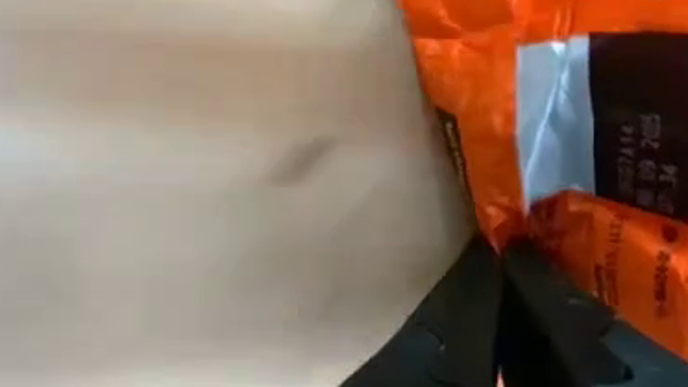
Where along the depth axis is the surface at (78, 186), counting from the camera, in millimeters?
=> Around 87 millimeters.
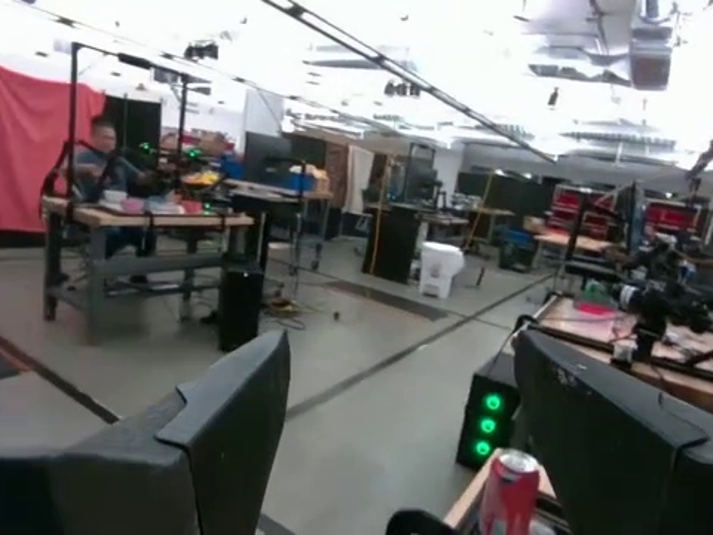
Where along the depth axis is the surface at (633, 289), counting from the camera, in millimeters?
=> Around 1429 millimeters.
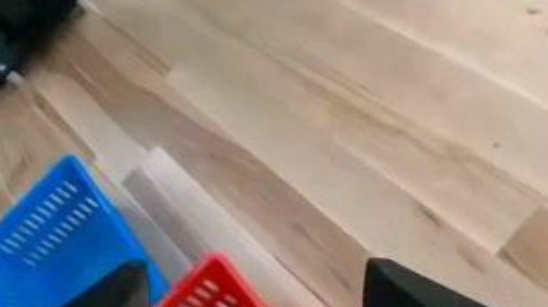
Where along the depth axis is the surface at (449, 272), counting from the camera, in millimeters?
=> Around 341 millimeters.
